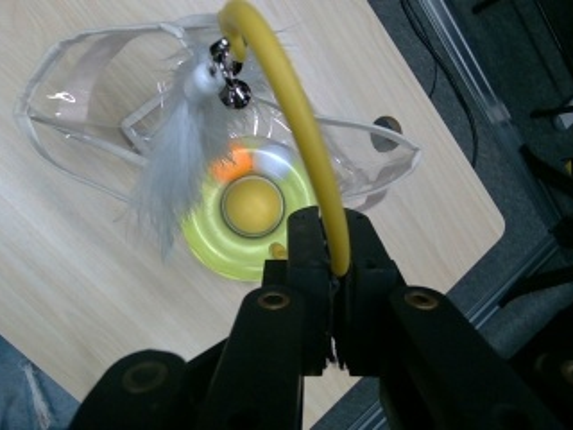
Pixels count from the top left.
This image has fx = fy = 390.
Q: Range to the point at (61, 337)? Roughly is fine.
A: The point at (61, 337) sits 45 cm from the camera.
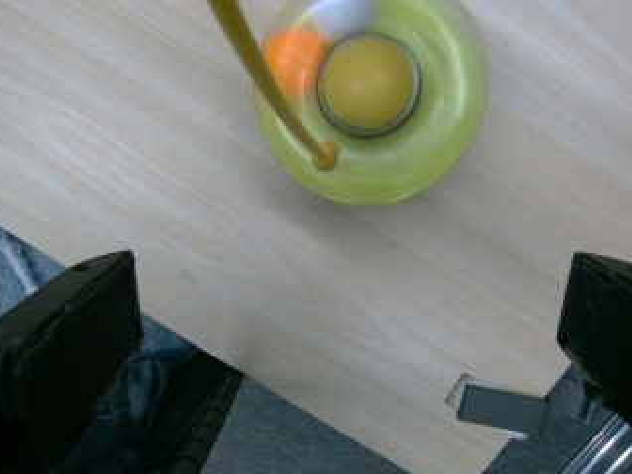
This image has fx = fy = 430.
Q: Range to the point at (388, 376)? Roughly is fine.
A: The point at (388, 376) sits 23 cm from the camera.
